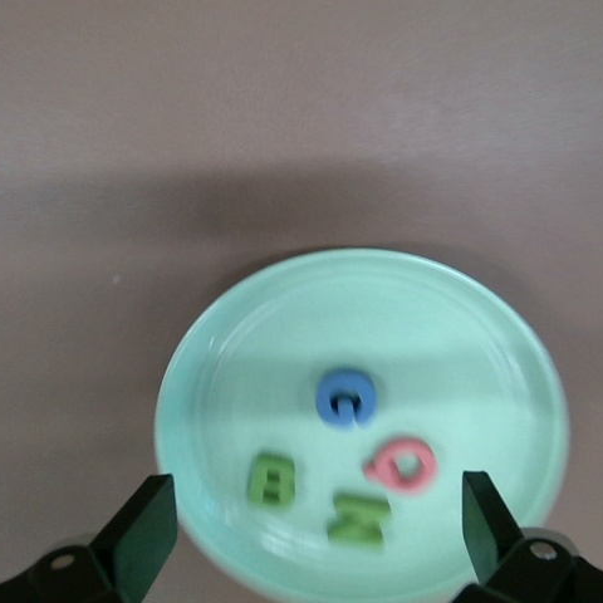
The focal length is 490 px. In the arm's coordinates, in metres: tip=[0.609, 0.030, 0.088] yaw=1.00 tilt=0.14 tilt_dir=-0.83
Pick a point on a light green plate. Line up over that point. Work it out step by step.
Light green plate: at (474, 341)
Spot straight below the gripper: (333, 378)
Gap right in the picture ~ 0.070 m
Gap up in the picture ~ 0.019 m
Picture right, in the arm's axes = (cos(yaw), sin(yaw)) = (cos(1.00), sin(1.00)) = (0.540, 0.841)
Picture up, in the arm's axes = (-sin(yaw), cos(yaw)) = (-0.841, 0.540)
Move = gap right * picture right + gap up * picture up = 0.070 * (0.540, 0.841) + 0.019 * (-0.841, 0.540) = (0.022, 0.069) m
Target = tip + move = (0.609, 0.030) + (0.022, 0.069) = (0.631, 0.099) m
Length of the move = sqrt(0.022**2 + 0.069**2) = 0.072 m
Lined up to begin with (within 0.02 m)? 0.072 >= 0.02, so no
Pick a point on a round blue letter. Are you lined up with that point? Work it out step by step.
Round blue letter: at (347, 398)
Spot straight below the gripper: (333, 378)
Gap right in the picture ~ 0.006 m
Gap up in the picture ~ -0.011 m
Picture right, in the arm's axes = (cos(yaw), sin(yaw)) = (cos(1.00), sin(1.00)) = (0.540, 0.841)
Picture up, in the arm's axes = (-sin(yaw), cos(yaw)) = (-0.841, 0.540)
Move = gap right * picture right + gap up * picture up = 0.006 * (0.540, 0.841) + (-0.011) * (-0.841, 0.540) = (0.012, -0.001) m
Target = tip + move = (0.609, 0.030) + (0.012, -0.001) = (0.621, 0.029) m
Length of the move = sqrt(0.012**2 + (-0.001)**2) = 0.012 m
Lined up (within 0.02 m)? 0.012 < 0.02, so yes
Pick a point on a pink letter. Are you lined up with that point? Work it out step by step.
Pink letter: at (401, 465)
Spot straight below the gripper: (333, 378)
Gap right in the picture ~ 0.035 m
Gap up in the picture ~ -0.053 m
Picture right, in the arm's axes = (cos(yaw), sin(yaw)) = (cos(1.00), sin(1.00)) = (0.540, 0.841)
Picture up, in the arm's axes = (-sin(yaw), cos(yaw)) = (-0.841, 0.540)
Move = gap right * picture right + gap up * picture up = 0.035 * (0.540, 0.841) + (-0.053) * (-0.841, 0.540) = (0.063, 0.001) m
Target = tip + move = (0.609, 0.030) + (0.063, 0.001) = (0.672, 0.031) m
Length of the move = sqrt(0.063**2 + 0.001**2) = 0.063 m
Lined up (within 0.02 m)? 0.063 >= 0.02, so no
